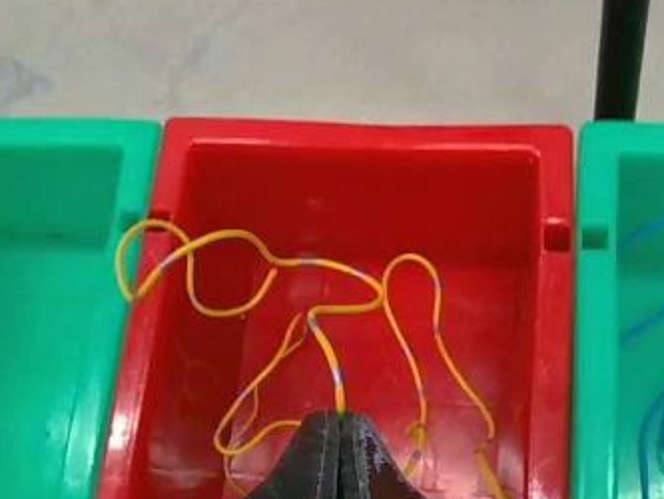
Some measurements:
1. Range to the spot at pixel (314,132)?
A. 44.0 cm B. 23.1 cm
B. 23.1 cm
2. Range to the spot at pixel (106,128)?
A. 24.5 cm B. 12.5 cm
A. 24.5 cm
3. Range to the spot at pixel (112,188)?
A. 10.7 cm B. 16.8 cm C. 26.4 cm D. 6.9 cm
C. 26.4 cm
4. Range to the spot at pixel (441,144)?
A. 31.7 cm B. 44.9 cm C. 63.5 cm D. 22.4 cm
D. 22.4 cm
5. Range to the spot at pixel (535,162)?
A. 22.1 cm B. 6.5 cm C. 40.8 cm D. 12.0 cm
A. 22.1 cm
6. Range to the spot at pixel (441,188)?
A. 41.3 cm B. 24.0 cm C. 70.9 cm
B. 24.0 cm
